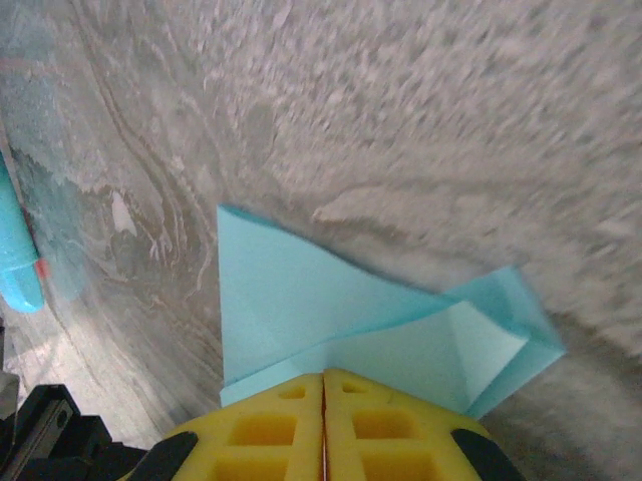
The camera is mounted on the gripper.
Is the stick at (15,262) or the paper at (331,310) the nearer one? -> paper
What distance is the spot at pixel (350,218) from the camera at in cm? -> 7.8
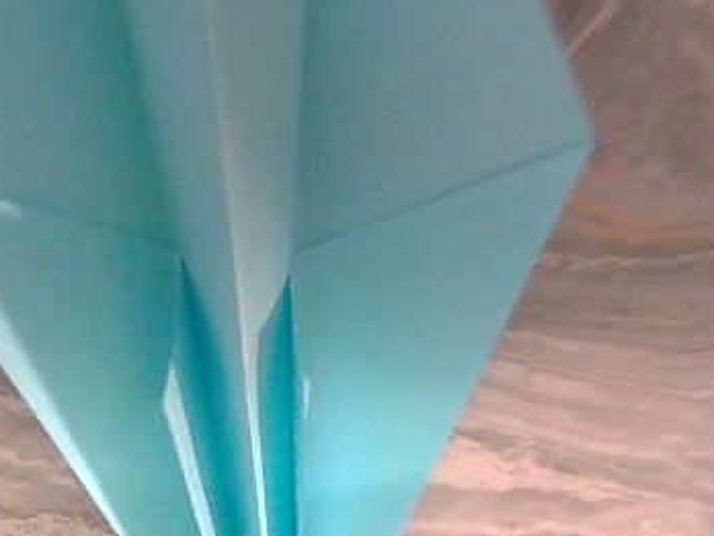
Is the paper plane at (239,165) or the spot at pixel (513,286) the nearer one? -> paper plane at (239,165)
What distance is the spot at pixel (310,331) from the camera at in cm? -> 12.6
